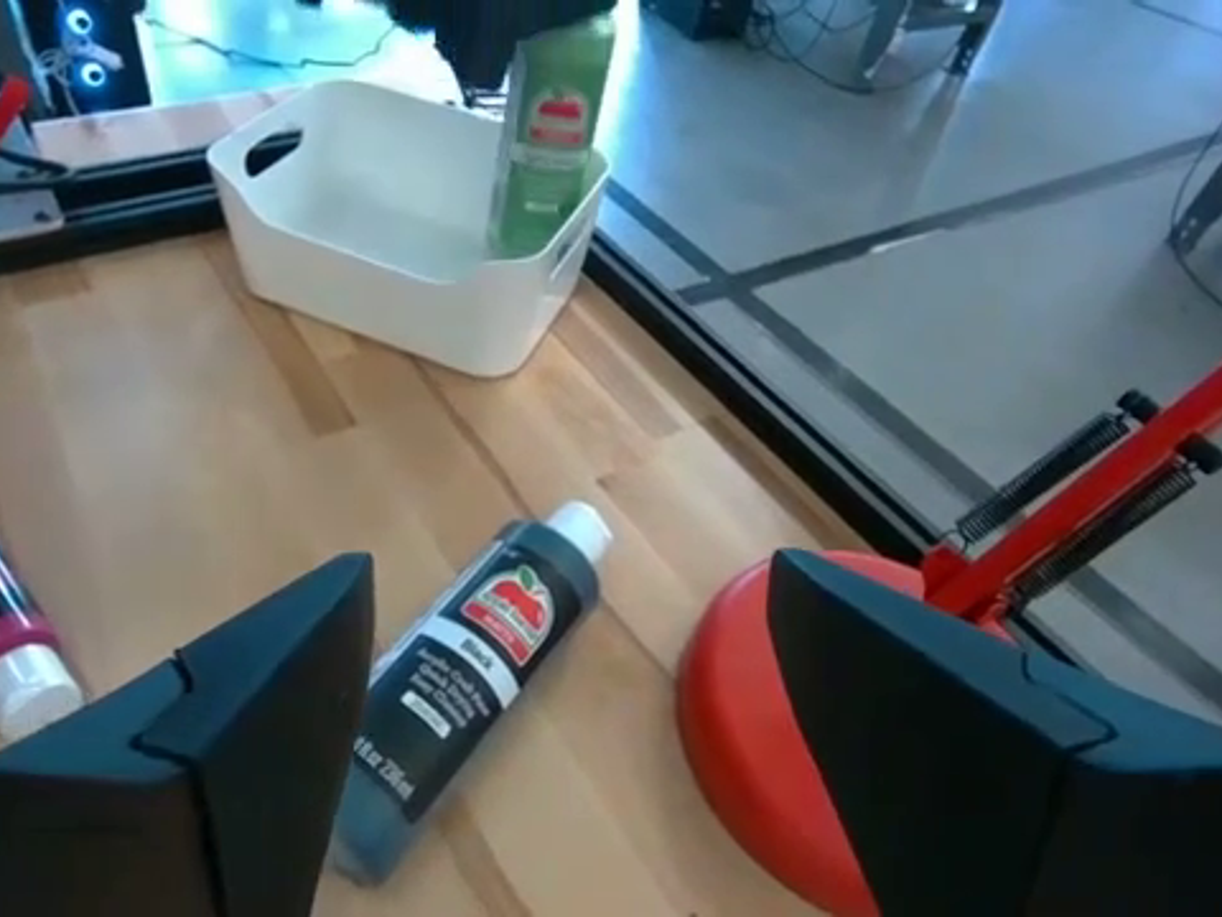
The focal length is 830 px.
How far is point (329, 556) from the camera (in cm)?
36.3
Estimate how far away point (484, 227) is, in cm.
51.9
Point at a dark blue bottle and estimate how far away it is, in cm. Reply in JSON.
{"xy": [469, 668], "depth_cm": 28.1}
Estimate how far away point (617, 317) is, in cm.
50.3
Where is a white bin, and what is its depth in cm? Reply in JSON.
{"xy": [385, 225], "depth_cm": 53.5}
